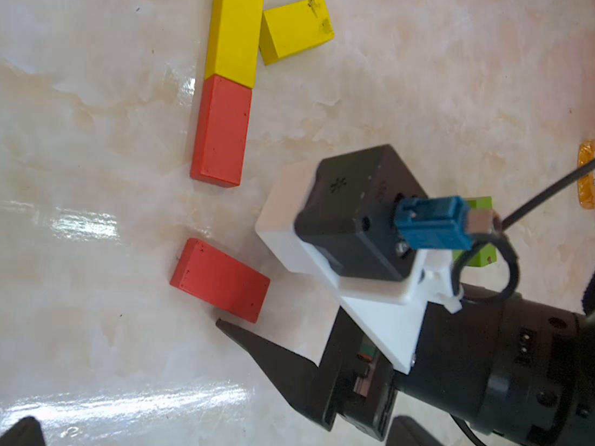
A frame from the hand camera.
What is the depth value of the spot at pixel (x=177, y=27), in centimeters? The spot at pixel (x=177, y=27) sits about 21.2 centimeters away.
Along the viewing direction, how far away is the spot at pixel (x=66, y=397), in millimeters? 167 millimeters from the camera.
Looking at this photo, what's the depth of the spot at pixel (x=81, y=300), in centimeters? Roughly 17.3 centimeters from the viewpoint.
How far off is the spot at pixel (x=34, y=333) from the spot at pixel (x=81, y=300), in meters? Around 0.026 meters, point to point.
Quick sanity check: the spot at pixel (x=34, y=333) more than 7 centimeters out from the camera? Yes.
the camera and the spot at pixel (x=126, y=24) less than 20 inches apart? Yes.
